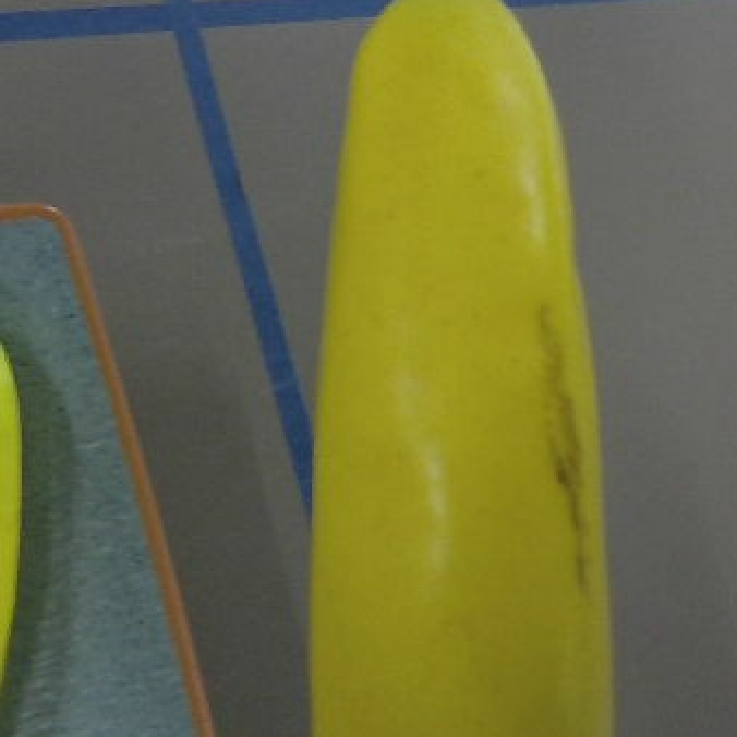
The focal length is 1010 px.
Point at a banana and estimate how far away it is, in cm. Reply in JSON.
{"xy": [458, 546], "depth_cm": 12.5}
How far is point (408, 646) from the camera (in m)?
0.123
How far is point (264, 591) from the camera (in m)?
0.329
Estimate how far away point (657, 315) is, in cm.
42.6
